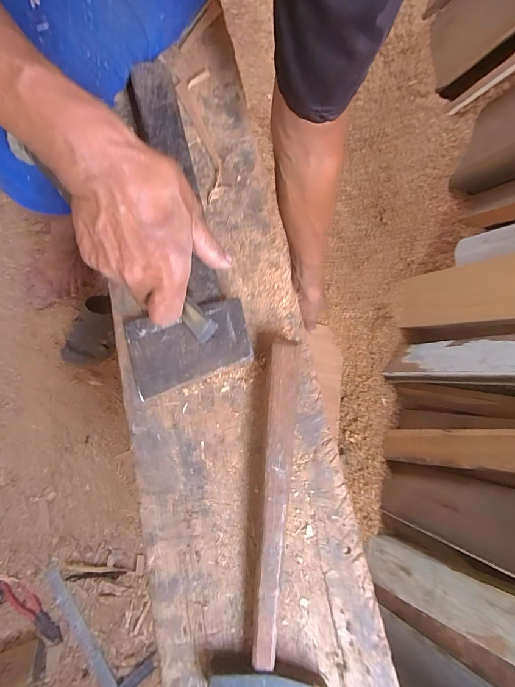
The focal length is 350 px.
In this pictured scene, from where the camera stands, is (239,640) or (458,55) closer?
(239,640)

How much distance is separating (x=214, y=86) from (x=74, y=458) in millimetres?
838

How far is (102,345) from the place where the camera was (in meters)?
0.93

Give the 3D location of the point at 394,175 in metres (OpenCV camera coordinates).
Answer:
(0.292, -0.358, 0.780)

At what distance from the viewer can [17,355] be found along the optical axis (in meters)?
0.91

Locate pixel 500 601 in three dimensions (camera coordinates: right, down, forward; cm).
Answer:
(35.7, 38.1, 51.5)

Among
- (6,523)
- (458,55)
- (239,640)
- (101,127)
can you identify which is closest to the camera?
(101,127)

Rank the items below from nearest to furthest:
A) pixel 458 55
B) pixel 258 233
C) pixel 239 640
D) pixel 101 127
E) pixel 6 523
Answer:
pixel 101 127
pixel 239 640
pixel 258 233
pixel 458 55
pixel 6 523

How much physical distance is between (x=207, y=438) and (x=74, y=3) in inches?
15.48

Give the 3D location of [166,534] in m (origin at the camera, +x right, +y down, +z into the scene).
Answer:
(-0.078, 0.163, 0.291)

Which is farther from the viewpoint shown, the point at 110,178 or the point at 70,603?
the point at 70,603

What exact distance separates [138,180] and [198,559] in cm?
30.2

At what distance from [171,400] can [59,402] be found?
0.72 metres

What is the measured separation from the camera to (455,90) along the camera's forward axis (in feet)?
2.36

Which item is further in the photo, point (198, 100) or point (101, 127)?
point (198, 100)

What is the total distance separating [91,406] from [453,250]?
0.92 m

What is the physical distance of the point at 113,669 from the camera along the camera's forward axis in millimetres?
700

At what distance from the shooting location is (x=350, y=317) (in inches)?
31.97

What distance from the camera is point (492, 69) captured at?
25.73 inches

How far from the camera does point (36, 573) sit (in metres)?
0.76

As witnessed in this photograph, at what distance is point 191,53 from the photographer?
42.3cm

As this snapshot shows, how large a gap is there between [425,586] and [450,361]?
399mm

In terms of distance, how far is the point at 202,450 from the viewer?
0.31 metres
